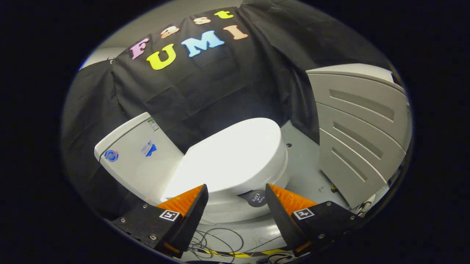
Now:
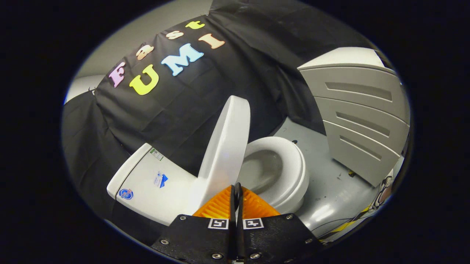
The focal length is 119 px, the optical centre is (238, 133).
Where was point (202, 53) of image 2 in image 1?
[222, 42]
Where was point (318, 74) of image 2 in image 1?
[324, 80]
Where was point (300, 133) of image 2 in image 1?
[297, 138]
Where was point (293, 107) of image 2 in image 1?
[297, 112]
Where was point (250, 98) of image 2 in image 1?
[257, 94]
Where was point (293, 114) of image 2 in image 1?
[295, 118]
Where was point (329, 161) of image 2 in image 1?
[317, 171]
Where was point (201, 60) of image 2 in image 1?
[220, 48]
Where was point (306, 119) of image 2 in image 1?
[307, 127]
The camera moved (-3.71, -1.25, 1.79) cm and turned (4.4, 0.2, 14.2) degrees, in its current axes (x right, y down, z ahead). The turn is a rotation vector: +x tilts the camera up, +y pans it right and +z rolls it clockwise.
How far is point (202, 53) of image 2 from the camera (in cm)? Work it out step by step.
Same point in image 1: (222, 42)
Lens distortion: too large to triangulate
Depth by eye ≈ 86.9 cm
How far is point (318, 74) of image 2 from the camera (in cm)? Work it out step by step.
Same point in image 1: (324, 80)
Lens distortion: too large to triangulate
Depth by eye ≈ 24.5 cm
